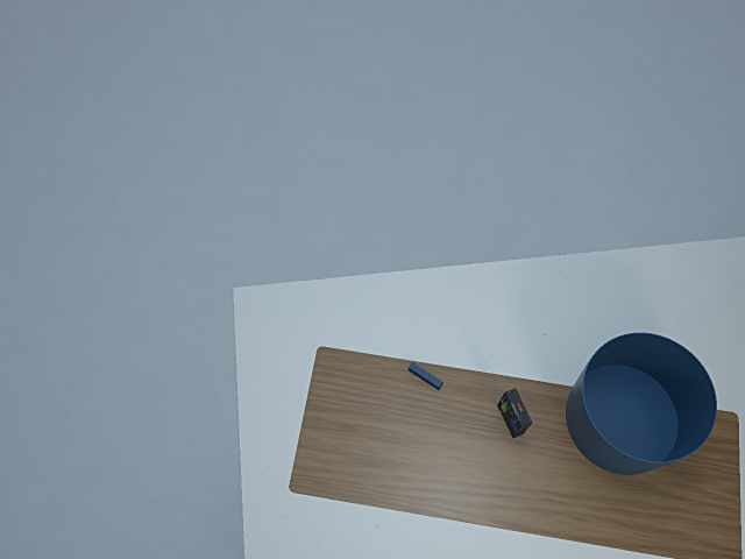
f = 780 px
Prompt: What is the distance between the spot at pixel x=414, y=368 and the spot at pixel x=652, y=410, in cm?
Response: 33.9

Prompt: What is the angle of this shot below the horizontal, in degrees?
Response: 66

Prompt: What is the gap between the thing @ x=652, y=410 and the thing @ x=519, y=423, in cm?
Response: 5.9

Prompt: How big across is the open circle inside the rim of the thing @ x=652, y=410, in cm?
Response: 16.7

